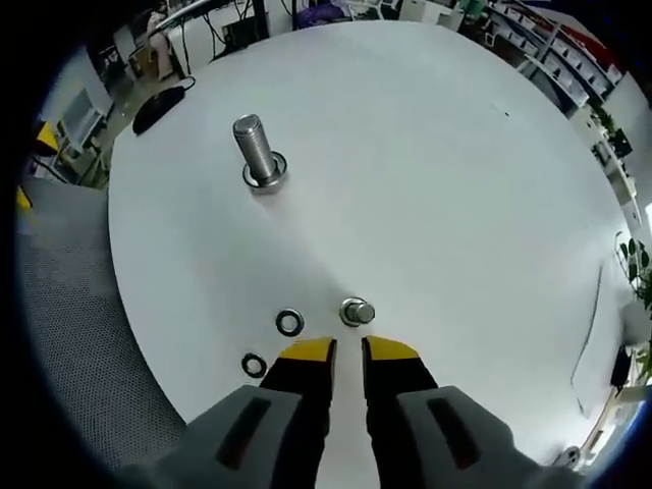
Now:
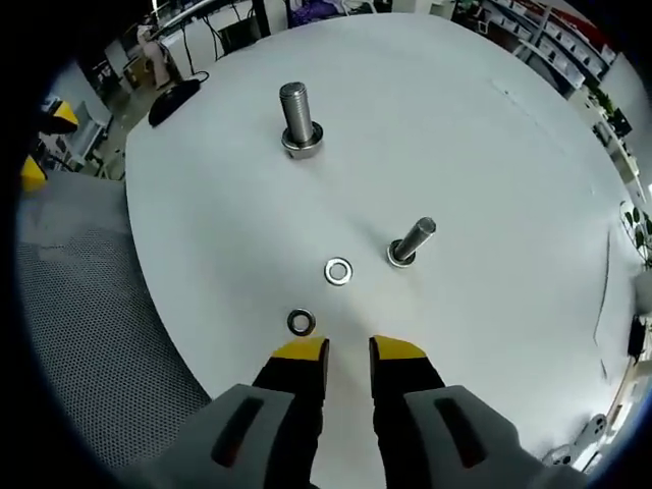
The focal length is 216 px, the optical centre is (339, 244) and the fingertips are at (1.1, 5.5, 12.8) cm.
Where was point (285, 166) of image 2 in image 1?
[247, 201]
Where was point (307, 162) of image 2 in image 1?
[268, 199]
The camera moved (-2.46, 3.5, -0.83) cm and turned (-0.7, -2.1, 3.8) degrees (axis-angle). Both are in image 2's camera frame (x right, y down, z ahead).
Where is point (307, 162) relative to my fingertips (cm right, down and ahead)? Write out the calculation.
Same point in image 1: (268, 199)
Lens distortion: too large to triangulate
Depth by eye ≈ 17.5 cm
Right of the camera ≈ -2.8 cm
Down from the camera ≈ -7.0 cm
From the fingertips = (right, down, depth) - fingertips = (-2.8, -7.0, 17.5) - (1.1, 5.5, 12.8) = (-3.9, -12.5, 4.7) cm
Is that point where the fingertips would close? no
